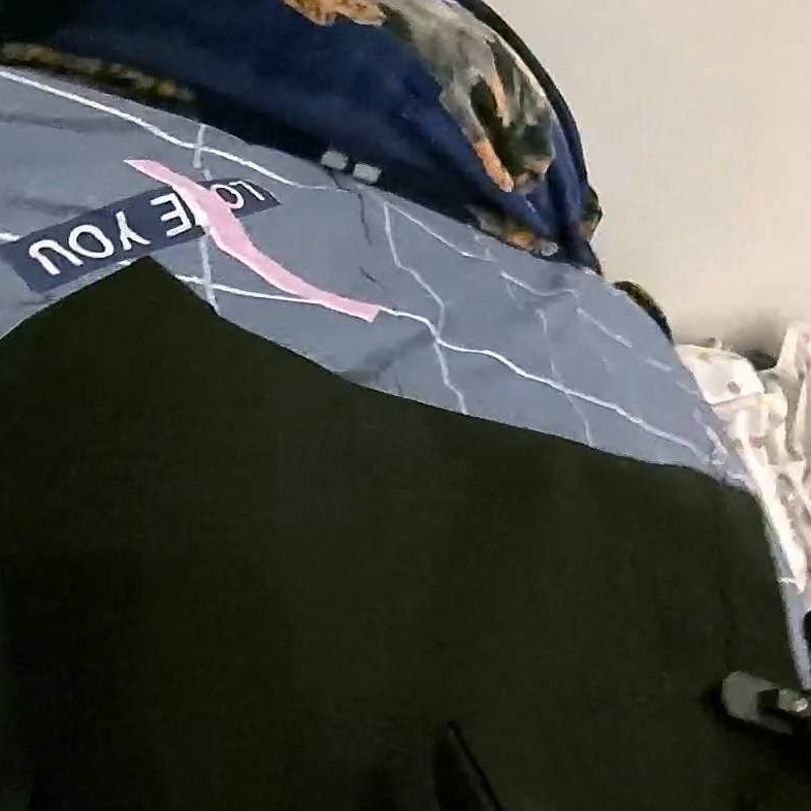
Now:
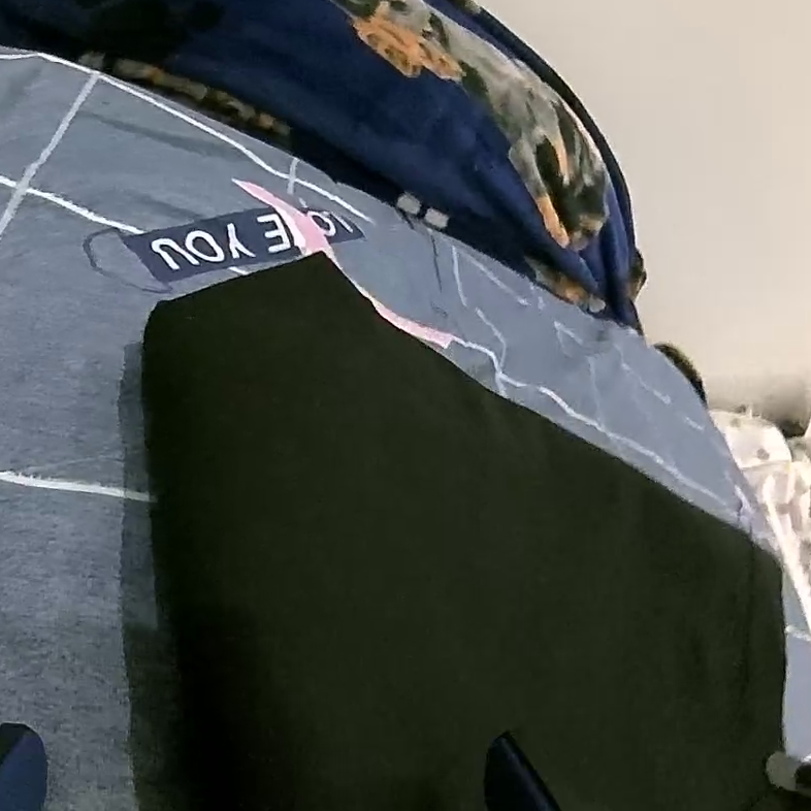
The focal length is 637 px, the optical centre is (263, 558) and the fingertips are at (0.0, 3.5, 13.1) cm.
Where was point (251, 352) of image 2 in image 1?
[85, 383]
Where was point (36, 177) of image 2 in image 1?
out of view
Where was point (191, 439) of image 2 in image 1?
[44, 489]
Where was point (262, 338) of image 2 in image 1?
[96, 365]
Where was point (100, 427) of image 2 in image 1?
out of view
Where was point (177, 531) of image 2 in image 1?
[36, 598]
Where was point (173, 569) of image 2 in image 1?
[42, 628]
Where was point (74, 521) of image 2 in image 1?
out of view
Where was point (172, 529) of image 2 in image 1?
[32, 595]
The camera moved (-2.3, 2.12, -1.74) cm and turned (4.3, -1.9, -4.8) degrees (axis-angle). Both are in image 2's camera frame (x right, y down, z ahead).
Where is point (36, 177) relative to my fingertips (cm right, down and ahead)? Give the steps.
In image 1: out of view, so can't triangulate
Depth by eye ≈ 19.8 cm
Right of the camera ≈ -8.6 cm
Down from the camera ≈ -14.4 cm
Offset = (right, down, depth) - fingertips = (-8.6, -14.4, 19.8) - (0.0, 3.5, 13.1) = (-8.6, -17.9, 6.7) cm
Would closing now pinch that exact spot? no
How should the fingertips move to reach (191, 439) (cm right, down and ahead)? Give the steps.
In image 1: (44, 489)
Lens distortion: small
Corrected for the turn = (44, 489) rotated by (-4.3, 1.9, 4.8) degrees = (73, 521)
Parallax in x = 73 - 191 = -118 px
Pixels from centre = 73 - 263 = -190 px
Depth = (focal length × move right - pixels from centre × move ahead) / parallax = (637 × (-2.3) - (-190) × (-1.74)) / (-118) = (-1465.1 - 330.6) / (-118) = -1795.7 / (-118) = 15.2 cm
Right of the camera = (x - centre x) × depth / focal length = (191 - 263) × 15.2 / 637 = -1.7 cm
Down from the camera = (y - centre y) × depth / focal length = (439 - 558) × 15.2 / 637 = -2.8 cm
Offset = (right, down, depth) - fingertips = (-1.7, -2.8, 15.2) - (0.0, 3.5, 13.1) = (-1.7, -6.3, 2.1) cm
Would closing now pinch that exact spot? no
